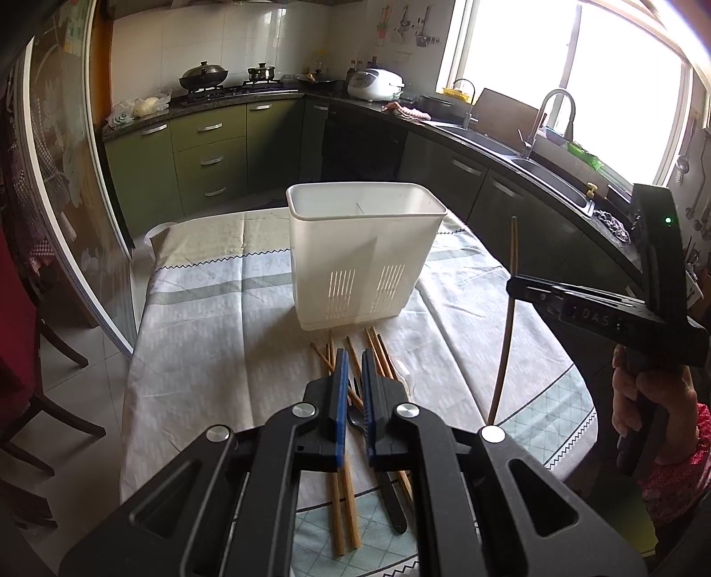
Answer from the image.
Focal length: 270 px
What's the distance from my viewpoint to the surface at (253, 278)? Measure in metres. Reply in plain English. The depth of the surface at (253, 278) is 0.363 metres.
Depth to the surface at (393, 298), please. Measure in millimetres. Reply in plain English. The surface at (393, 298) has a depth from the camera of 313 millimetres.
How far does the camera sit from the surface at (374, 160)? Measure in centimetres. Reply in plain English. The surface at (374, 160) sits 123.8 centimetres from the camera.
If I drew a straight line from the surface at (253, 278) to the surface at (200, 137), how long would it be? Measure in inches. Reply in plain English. A straight line from the surface at (253, 278) to the surface at (200, 137) would be 55.6 inches long.
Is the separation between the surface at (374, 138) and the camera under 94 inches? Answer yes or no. yes
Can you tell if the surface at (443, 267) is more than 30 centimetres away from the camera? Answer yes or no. yes
